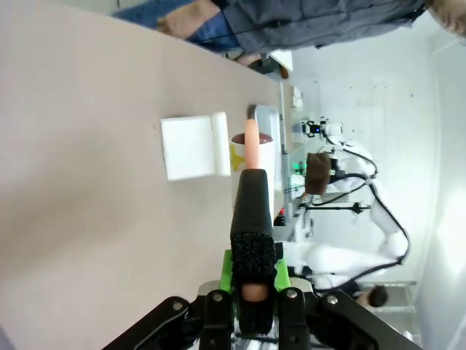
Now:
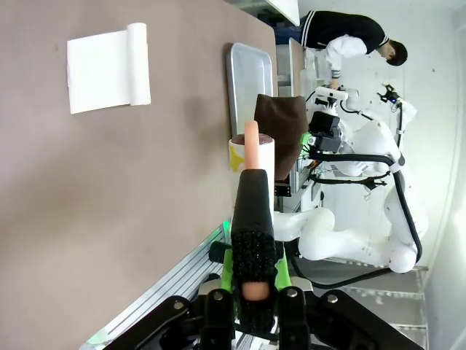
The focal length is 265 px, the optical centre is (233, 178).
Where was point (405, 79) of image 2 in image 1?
[386, 107]
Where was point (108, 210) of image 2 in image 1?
[187, 251]
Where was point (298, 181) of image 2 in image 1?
[292, 211]
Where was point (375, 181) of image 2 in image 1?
[362, 205]
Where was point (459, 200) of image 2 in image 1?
[442, 215]
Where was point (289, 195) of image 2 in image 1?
[284, 224]
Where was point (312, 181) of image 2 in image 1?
[303, 209]
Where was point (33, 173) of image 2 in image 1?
[145, 228]
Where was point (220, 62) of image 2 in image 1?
hidden
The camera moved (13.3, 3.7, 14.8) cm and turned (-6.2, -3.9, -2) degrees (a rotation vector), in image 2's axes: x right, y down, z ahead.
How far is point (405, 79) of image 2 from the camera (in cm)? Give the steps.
Same point in image 1: (386, 107)
Lens distortion: too large to triangulate
Depth ~ 270.1 cm
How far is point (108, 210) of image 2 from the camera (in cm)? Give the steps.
Same point in image 1: (187, 251)
Lens distortion: too large to triangulate
Depth ~ 37.2 cm
